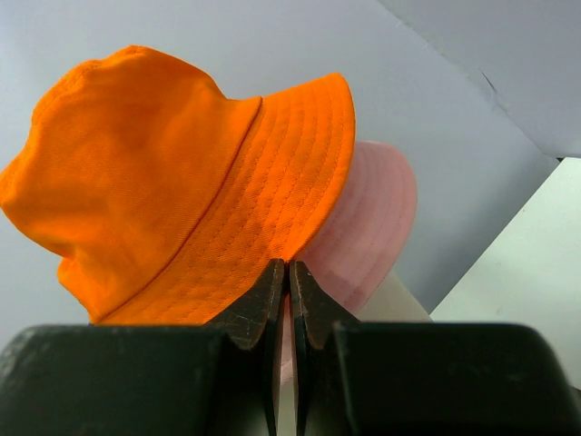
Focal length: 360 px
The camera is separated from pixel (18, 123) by 0.51 m.
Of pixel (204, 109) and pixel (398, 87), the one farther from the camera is pixel (398, 87).
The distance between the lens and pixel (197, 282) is 0.17 m.
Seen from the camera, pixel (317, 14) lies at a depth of 0.50 m.
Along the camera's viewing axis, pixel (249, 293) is 0.10 m out.
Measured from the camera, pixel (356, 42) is 0.52 m away.
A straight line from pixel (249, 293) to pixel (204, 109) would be 0.13 m long.
